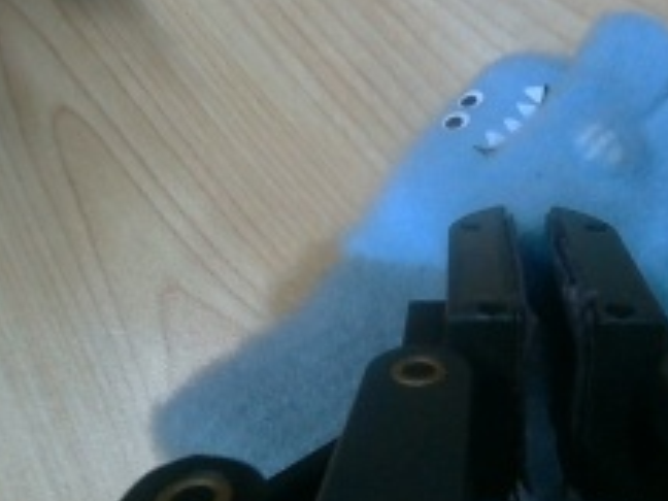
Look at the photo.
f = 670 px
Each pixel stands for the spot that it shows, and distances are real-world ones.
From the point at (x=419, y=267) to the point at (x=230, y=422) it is 4.2 cm.
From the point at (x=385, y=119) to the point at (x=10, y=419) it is 10.0 cm.
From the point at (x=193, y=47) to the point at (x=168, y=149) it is 2.9 cm.
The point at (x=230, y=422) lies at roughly 11.9 cm from the camera.
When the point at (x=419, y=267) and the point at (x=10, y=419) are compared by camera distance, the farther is the point at (x=10, y=419).
